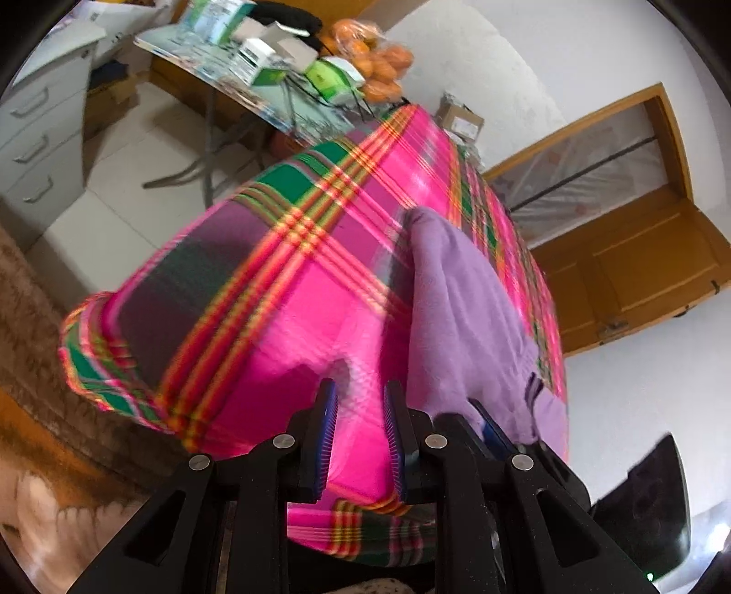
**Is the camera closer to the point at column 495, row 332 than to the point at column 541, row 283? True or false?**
True

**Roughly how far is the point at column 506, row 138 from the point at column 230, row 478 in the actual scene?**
168.8 cm

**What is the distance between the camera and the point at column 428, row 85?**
106.4 cm

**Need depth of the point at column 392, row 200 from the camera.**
26.3 cm

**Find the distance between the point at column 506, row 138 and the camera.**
116.1 cm

